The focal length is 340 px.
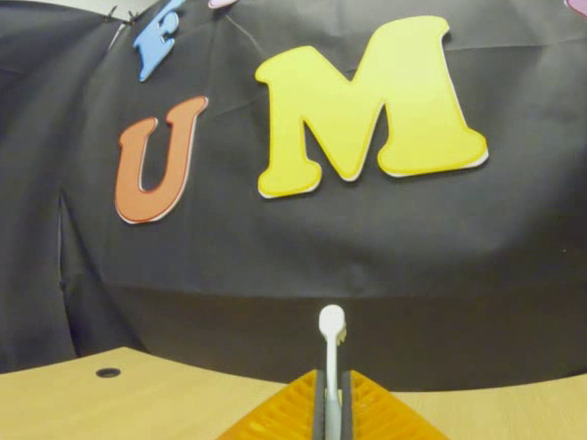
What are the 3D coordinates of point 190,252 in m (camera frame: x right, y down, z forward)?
(-0.189, 0.064, 0.570)

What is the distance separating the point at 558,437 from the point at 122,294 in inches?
32.69

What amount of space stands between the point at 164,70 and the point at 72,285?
723 millimetres

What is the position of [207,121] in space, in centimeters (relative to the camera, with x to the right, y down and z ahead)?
(-17.5, -22.1, 60.8)

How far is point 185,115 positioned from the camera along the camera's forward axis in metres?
0.643

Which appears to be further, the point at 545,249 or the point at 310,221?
the point at 310,221

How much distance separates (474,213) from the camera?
14.17 inches

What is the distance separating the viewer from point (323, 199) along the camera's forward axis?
18.43 inches

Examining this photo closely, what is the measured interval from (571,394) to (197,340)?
61.5cm

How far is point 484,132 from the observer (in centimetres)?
35.6

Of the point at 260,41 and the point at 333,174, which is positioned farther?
the point at 260,41

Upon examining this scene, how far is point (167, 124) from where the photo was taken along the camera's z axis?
670 mm

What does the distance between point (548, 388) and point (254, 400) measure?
430mm

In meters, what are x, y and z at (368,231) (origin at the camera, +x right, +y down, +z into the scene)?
(0.100, 0.018, 0.428)

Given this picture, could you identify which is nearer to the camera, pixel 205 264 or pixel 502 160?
pixel 502 160

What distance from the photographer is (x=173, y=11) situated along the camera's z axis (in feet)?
2.474

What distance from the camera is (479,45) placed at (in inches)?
14.11

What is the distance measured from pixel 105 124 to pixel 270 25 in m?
0.563

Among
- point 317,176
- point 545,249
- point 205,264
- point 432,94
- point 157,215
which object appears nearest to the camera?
point 545,249

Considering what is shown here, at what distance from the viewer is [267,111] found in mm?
540

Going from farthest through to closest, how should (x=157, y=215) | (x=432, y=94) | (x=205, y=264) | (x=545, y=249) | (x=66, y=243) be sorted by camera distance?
(x=66, y=243) → (x=157, y=215) → (x=205, y=264) → (x=432, y=94) → (x=545, y=249)

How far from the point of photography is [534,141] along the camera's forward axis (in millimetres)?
319
